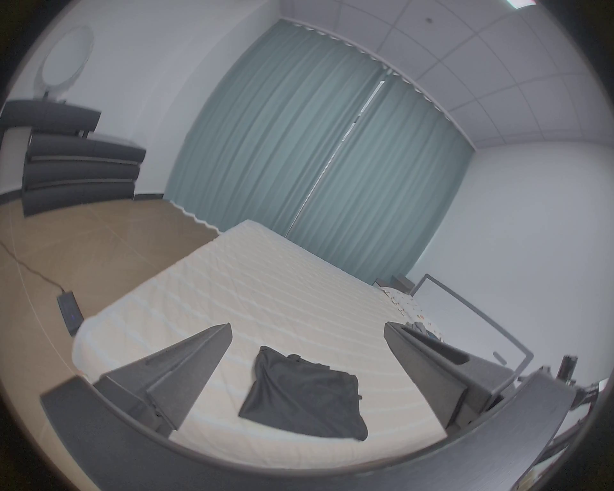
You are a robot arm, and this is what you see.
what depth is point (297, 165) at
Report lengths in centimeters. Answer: Depth: 166 centimeters.
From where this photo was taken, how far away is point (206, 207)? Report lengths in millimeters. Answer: The camera is 1750 millimeters from point (206, 207).
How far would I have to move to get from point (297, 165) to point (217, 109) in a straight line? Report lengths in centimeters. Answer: Roughly 117 centimeters in a straight line.
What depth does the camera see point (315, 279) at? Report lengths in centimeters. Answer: Its depth is about 105 centimeters.
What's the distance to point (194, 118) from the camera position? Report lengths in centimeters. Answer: I'd estimate 138 centimeters.
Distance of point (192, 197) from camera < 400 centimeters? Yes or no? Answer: Yes
